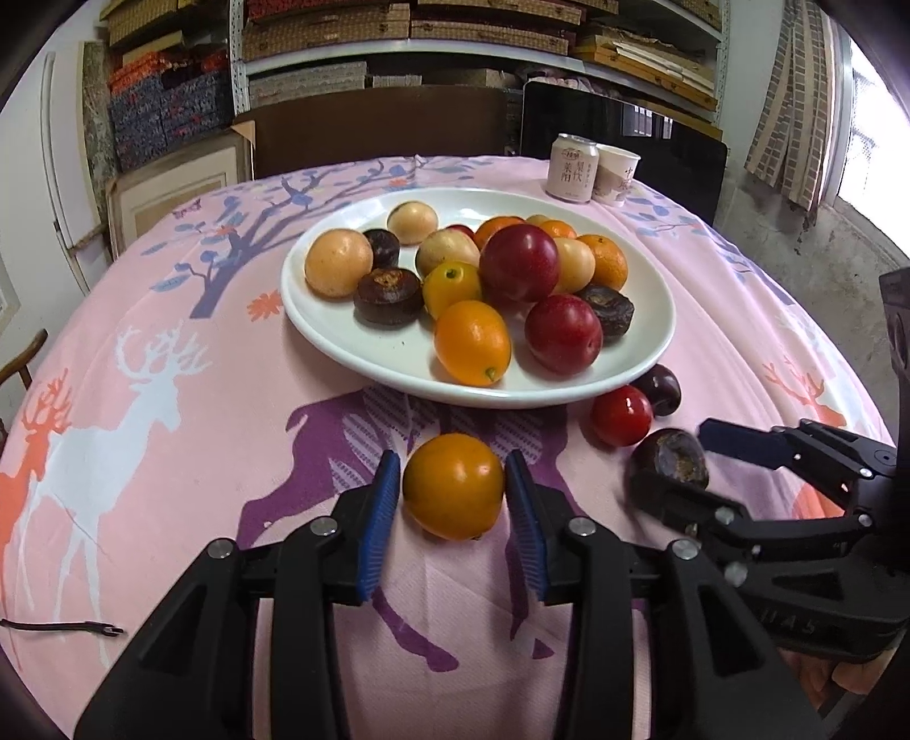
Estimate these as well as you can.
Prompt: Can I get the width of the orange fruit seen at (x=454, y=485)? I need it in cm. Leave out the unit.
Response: 3

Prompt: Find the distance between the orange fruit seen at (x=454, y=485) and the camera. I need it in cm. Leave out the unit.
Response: 11

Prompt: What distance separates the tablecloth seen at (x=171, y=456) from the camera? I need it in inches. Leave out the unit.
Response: 5

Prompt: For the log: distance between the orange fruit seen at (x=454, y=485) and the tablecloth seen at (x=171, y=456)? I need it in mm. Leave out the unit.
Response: 148

